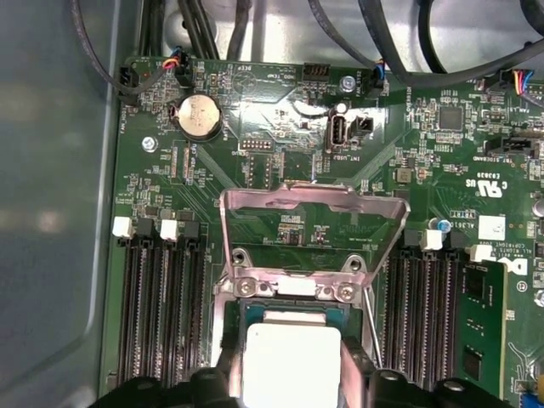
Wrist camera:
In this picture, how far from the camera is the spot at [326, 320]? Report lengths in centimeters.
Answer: roughly 15.3 cm
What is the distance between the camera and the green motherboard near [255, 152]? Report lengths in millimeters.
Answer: roughly 164 mm
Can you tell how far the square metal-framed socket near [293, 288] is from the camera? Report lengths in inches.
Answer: roughly 6.0 in
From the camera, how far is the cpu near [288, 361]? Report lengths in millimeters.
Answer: roughly 146 mm
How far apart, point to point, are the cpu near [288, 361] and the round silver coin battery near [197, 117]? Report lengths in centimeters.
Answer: roughly 11.8 cm
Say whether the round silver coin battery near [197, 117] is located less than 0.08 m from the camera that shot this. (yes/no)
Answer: no
